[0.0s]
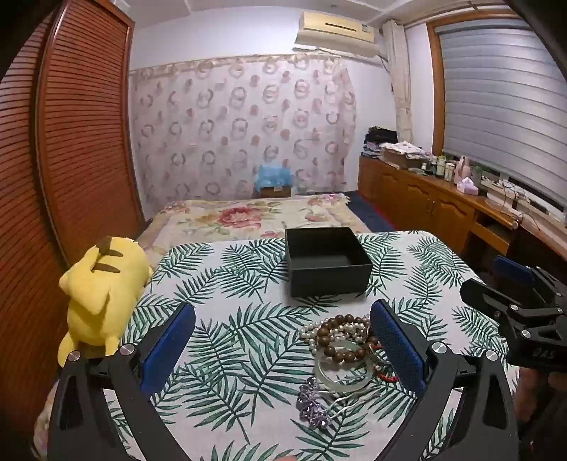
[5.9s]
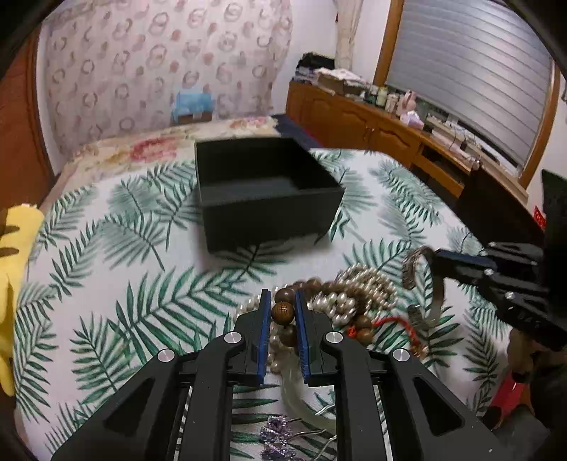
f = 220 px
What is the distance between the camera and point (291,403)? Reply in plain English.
Its depth is about 0.11 m.
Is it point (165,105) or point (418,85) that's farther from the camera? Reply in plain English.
That's point (165,105).
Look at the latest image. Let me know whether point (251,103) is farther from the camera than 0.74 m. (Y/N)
Y
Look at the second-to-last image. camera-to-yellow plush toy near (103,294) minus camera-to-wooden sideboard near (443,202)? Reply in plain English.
Looks like -0.80 m.
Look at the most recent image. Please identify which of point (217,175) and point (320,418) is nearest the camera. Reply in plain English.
Point (320,418) is closer to the camera.
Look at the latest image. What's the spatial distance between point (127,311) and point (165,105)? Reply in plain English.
Straight line: 2.03 m.
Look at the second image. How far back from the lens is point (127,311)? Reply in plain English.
The depth is 0.14 m.
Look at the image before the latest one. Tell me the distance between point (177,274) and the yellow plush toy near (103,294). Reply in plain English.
Somewhere around 0.27 m.
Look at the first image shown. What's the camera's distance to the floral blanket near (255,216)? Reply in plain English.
Maybe 1.30 m.
